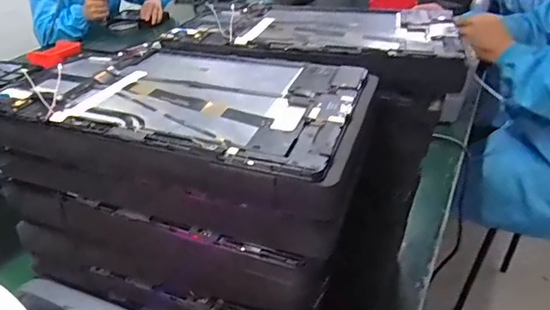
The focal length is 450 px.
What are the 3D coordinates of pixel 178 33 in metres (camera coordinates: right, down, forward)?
(-0.088, -0.108, 0.405)

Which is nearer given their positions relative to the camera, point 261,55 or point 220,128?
point 220,128

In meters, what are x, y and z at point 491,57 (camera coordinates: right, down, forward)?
(0.517, -0.234, 1.244)

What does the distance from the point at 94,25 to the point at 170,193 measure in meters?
1.834

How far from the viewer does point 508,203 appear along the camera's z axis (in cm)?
131.1

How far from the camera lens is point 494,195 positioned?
4.399ft

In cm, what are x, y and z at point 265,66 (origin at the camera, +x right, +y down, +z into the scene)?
(-1.0, -6.6, 35.3)

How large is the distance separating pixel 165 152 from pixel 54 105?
0.094 m

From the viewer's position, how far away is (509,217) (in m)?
1.312

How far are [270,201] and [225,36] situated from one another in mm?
209

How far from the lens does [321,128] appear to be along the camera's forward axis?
26.5 centimetres

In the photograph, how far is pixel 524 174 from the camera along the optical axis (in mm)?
1265

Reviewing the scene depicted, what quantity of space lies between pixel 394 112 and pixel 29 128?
10.41 inches

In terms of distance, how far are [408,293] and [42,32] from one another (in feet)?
5.969

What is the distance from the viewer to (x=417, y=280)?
567 mm

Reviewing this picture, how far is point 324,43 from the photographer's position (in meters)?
0.386

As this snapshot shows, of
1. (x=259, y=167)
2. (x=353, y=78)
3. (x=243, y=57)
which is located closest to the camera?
(x=259, y=167)

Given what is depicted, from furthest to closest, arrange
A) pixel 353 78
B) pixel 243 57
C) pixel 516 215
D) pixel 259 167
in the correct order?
pixel 516 215 > pixel 243 57 > pixel 353 78 > pixel 259 167

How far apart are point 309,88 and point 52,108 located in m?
0.170

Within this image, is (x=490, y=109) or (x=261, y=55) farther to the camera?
(x=490, y=109)

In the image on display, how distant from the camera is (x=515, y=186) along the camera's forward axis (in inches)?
50.95

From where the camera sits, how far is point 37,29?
179.7cm

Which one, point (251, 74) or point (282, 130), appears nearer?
point (282, 130)
